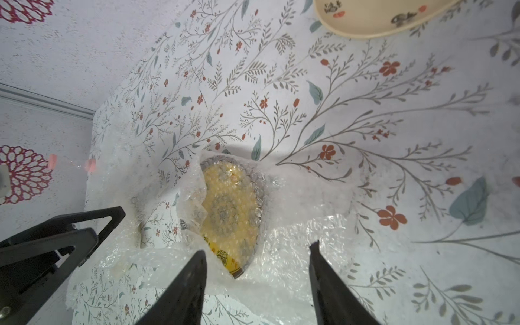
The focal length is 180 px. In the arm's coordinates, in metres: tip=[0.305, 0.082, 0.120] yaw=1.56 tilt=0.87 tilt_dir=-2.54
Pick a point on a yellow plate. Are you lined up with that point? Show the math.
Yellow plate: at (353, 18)
Spot straight below the gripper: (321, 233)
Error right in the picture ~ 0.051 m
Error up in the picture ~ 0.210 m
Picture right, in the arm's axes = (cos(yaw), sin(yaw)) = (cos(1.56), sin(1.56)) = (0.011, 1.000)
Picture up, in the arm's axes = (-sin(yaw), cos(yaw)) = (-1.000, 0.011)
Move = error right * picture right + error up * picture up = 0.051 * (0.011, 1.000) + 0.210 * (-1.000, 0.011) = (-0.209, 0.053) m
Target = tip + move = (0.305, 0.082) + (-0.209, 0.053) = (0.096, 0.135) m
Distance to move = sqrt((-0.209)**2 + 0.053**2) = 0.216 m
Lined up (within 0.02 m)? 0.216 >= 0.02, so no
